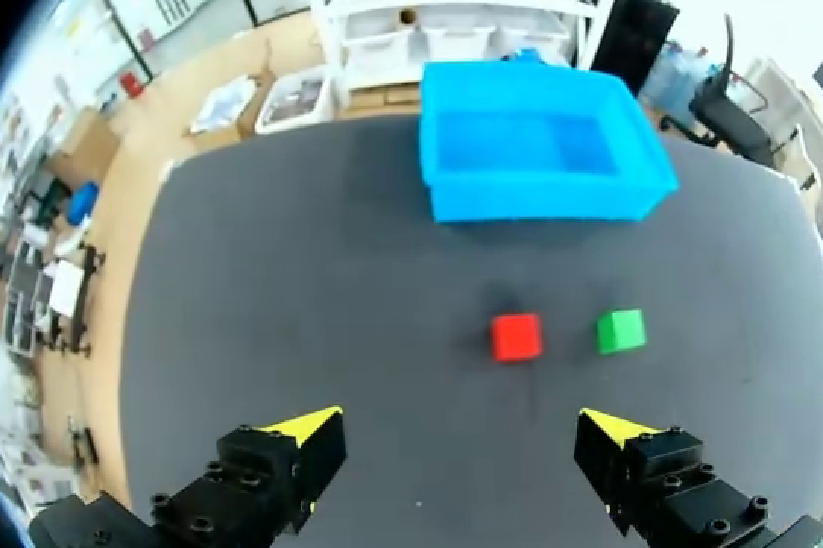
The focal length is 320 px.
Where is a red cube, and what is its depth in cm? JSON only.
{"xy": [515, 333], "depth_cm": 23.2}
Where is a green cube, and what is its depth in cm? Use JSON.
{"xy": [620, 327], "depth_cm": 23.6}
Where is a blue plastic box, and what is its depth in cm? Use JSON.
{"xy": [523, 140], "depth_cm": 32.1}
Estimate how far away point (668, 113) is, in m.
1.364
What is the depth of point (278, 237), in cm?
27.7
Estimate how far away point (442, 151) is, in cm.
31.2
